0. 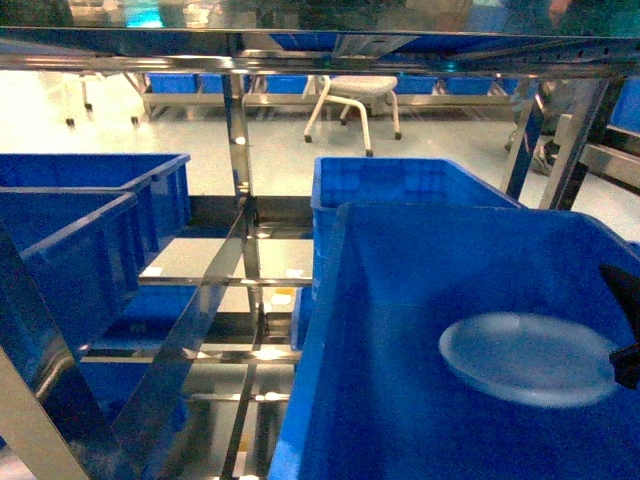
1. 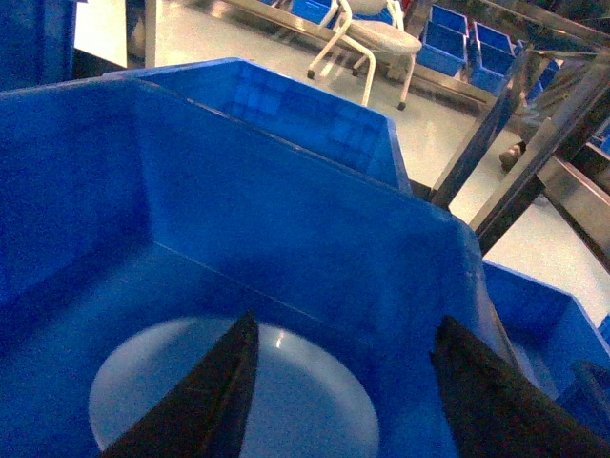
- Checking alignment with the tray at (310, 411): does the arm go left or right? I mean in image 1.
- left
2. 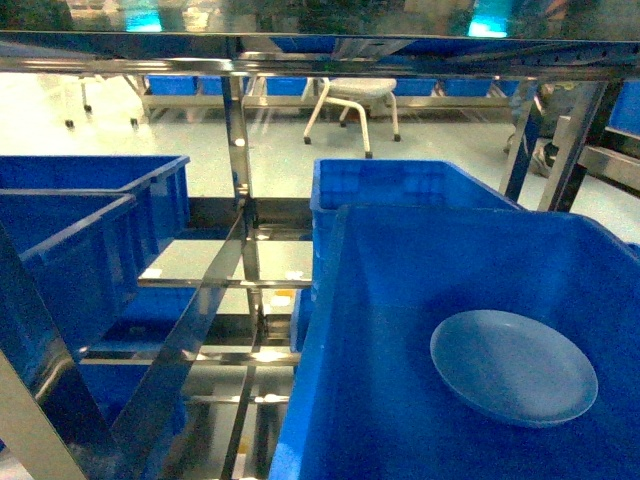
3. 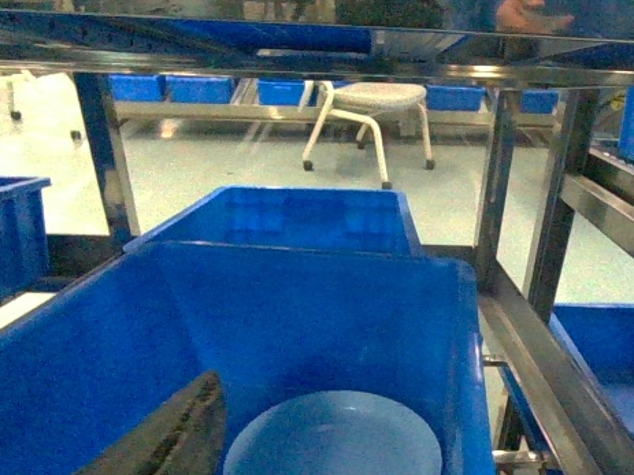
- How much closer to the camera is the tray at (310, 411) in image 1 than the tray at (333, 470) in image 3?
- 172mm
